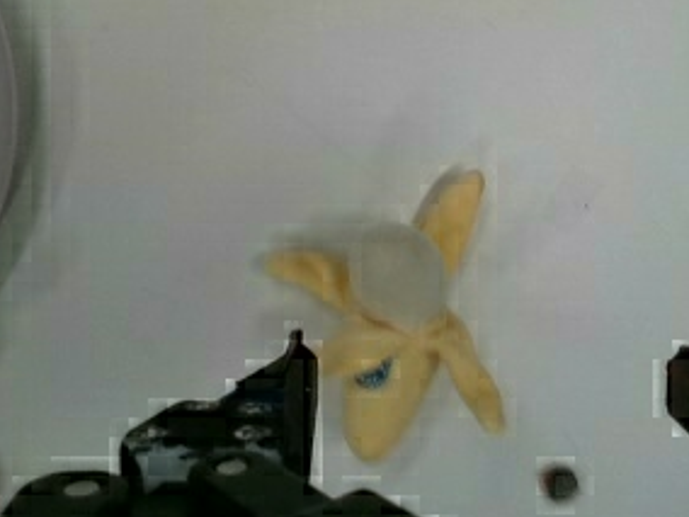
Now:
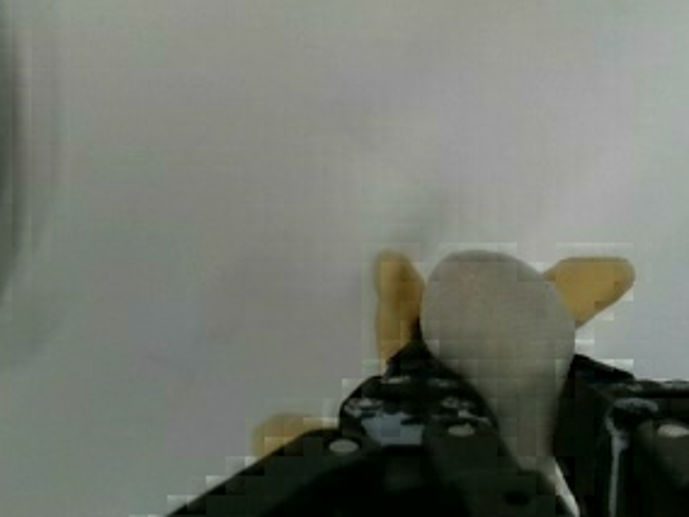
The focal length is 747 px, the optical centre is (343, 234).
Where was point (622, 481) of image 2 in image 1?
on the gripper
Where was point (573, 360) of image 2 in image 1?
on the gripper
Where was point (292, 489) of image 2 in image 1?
on the gripper
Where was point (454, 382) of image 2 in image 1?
on the gripper
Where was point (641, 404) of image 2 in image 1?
on the gripper
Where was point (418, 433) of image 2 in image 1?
on the gripper
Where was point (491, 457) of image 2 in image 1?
on the gripper
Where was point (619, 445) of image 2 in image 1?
on the gripper
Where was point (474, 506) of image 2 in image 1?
on the gripper
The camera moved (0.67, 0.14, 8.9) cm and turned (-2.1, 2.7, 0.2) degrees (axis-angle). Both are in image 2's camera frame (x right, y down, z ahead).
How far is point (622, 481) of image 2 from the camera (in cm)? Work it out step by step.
Match in image 1: it moves with the camera, so can't triangulate
Estimated depth ≈ 12.8 cm
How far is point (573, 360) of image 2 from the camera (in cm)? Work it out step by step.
Match in image 1: it moves with the camera, so can't triangulate
Estimated depth ≈ 15.6 cm
